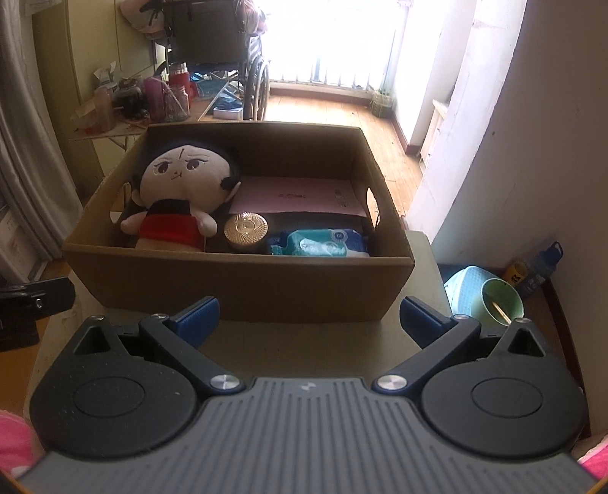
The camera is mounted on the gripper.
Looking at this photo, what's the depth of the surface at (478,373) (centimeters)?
5.3cm
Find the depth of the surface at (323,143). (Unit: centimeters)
46.0cm
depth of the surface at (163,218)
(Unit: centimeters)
32.9cm
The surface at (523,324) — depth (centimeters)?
7.4cm
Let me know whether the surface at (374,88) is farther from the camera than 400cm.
no
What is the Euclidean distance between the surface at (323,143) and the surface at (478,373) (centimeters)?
44.7cm
